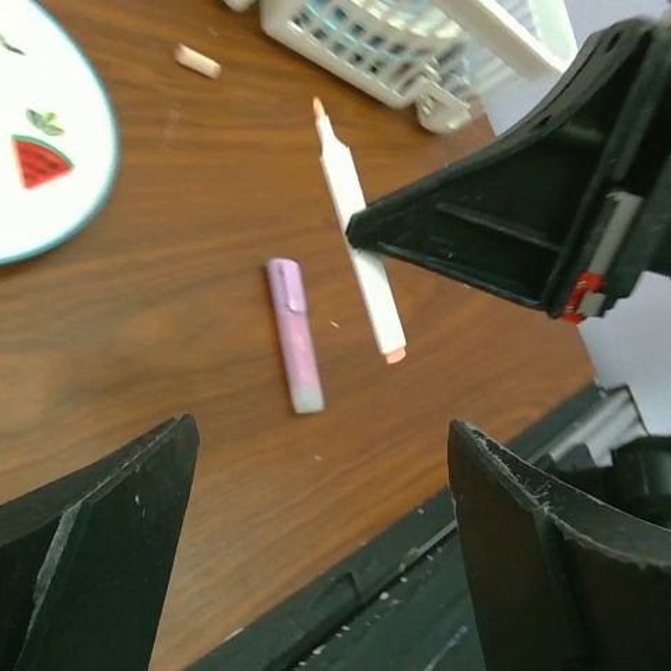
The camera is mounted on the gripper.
the held white pen L-R distance from jaws (meters)	right: 0.016
measured fingertip distance to the pale cap (meters)	0.384
the held white pen forward offset from the jaw tips along the approach axis (meters)	0.091
